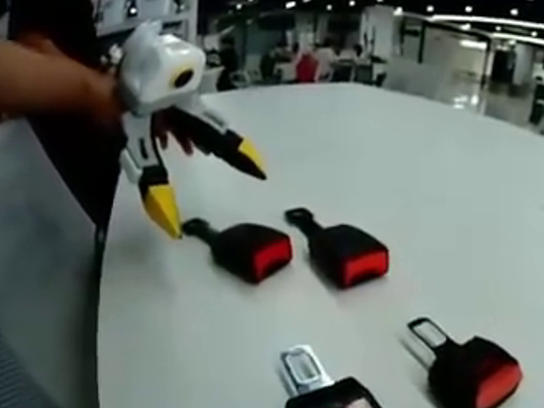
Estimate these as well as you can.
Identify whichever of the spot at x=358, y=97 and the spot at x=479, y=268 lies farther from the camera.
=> spot at x=358, y=97
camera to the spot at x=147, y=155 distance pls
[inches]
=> 12.3
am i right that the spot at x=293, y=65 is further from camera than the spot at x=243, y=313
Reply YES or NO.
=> YES
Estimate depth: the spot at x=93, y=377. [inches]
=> 9.6
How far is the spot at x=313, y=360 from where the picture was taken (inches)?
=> 8.7
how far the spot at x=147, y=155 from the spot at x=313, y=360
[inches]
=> 8.9
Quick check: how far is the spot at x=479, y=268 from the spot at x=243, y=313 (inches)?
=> 9.0
